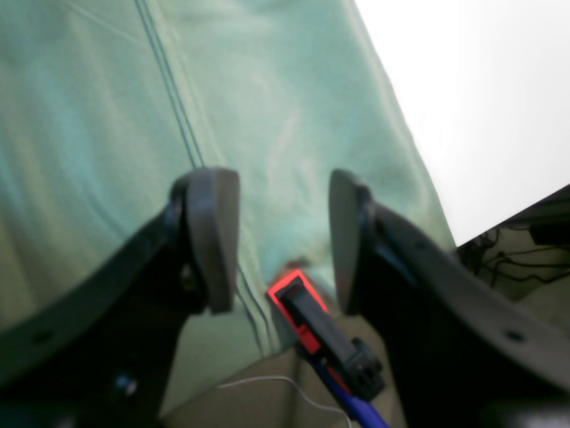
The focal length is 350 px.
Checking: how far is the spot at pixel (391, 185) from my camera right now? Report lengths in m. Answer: ~0.268 meters
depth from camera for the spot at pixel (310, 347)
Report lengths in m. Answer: ~0.238 meters
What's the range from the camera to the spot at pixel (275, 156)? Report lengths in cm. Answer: ~25.8 centimeters
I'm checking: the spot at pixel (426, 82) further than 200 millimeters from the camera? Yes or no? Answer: yes
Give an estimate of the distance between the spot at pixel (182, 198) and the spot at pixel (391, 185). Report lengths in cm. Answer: ~21.2 centimeters
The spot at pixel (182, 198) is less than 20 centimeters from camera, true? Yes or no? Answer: yes
